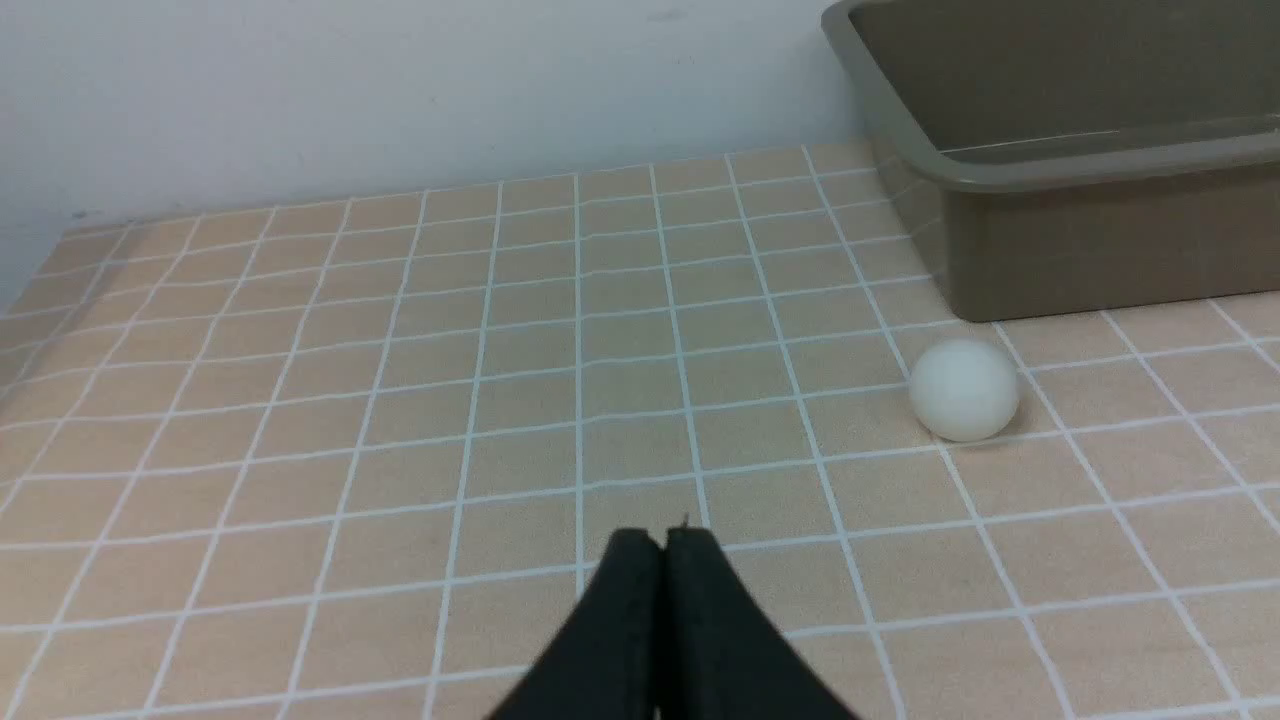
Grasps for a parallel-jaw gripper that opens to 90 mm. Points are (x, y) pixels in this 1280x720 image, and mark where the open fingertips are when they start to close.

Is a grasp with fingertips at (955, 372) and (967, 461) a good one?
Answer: Yes

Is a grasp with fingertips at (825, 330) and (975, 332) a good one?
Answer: No

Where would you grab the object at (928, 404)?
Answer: [[869, 406], [1053, 407]]

